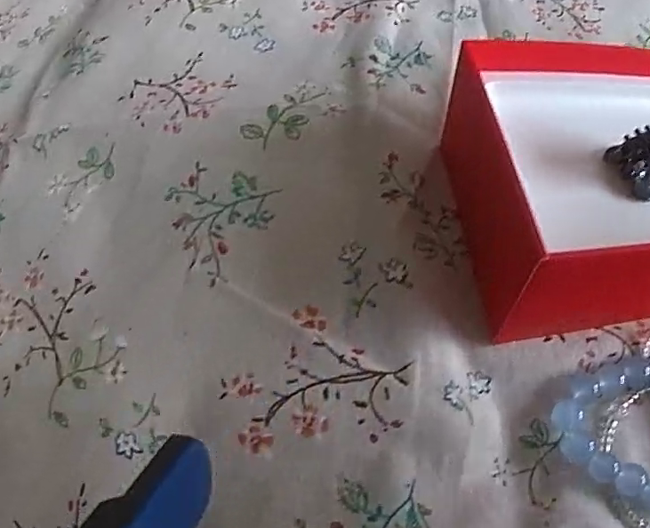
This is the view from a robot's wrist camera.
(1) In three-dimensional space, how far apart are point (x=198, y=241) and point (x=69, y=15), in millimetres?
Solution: 227 millimetres
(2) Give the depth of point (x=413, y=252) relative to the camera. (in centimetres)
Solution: 19.4 centimetres
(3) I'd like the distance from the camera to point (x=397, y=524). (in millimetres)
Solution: 152 millimetres
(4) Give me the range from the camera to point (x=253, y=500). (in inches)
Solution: 6.2 inches
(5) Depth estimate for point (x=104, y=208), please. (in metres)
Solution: 0.214 metres
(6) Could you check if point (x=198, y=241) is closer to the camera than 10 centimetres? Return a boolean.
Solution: False
